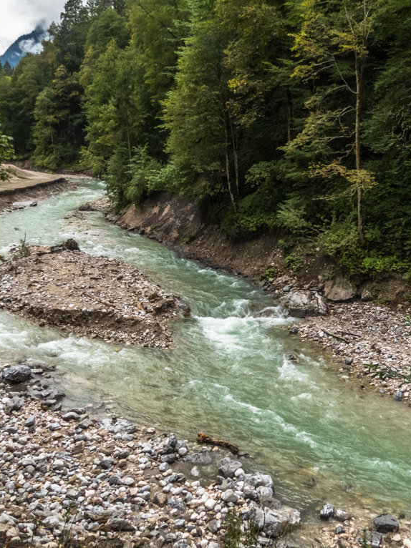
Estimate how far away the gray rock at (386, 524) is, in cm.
595.3
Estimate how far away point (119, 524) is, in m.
5.44
